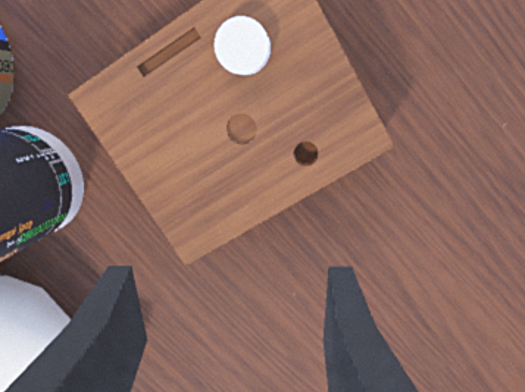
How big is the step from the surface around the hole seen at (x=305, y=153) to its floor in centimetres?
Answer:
1.0
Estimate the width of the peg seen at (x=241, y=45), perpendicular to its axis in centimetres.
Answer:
2.3
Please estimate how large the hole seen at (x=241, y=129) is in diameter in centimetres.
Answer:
1.5
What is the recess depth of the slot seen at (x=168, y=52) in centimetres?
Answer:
0.4
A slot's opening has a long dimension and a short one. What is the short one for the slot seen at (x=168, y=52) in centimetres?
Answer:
0.6
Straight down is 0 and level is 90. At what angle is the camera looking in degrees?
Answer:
14
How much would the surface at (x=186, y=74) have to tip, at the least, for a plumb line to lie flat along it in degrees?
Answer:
90
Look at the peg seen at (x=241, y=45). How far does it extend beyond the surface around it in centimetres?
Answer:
1.3
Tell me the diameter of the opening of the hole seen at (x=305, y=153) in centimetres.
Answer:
1.2
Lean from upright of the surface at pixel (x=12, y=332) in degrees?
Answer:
40
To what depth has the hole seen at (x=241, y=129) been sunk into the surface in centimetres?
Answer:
0.3
